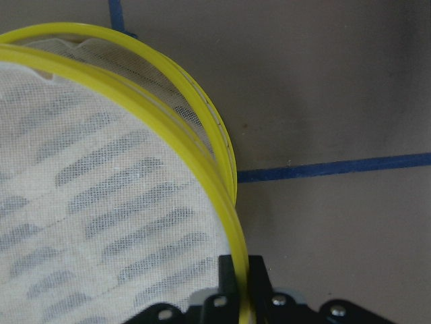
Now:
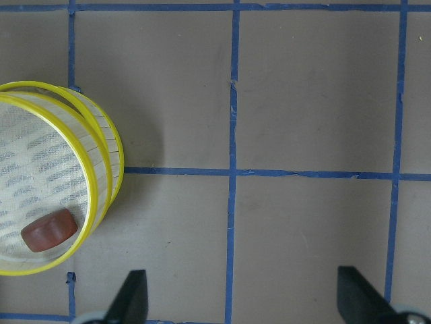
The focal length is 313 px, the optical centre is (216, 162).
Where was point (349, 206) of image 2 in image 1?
out of view
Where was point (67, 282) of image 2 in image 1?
out of view
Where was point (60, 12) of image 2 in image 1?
out of view
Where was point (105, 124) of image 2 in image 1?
[203, 97]
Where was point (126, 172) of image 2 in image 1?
[240, 181]
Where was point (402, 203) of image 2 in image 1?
out of view
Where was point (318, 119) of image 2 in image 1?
out of view
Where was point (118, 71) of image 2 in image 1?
out of view
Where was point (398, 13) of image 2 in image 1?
out of view
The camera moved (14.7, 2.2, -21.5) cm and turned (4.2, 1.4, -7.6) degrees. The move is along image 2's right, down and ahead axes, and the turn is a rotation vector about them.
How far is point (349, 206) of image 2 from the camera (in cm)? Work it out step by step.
In image 1: out of view, so can't triangulate
Estimated depth ≈ 46.1 cm
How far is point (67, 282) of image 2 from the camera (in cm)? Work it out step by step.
In image 1: out of view, so can't triangulate
Estimated depth ≈ 49.1 cm
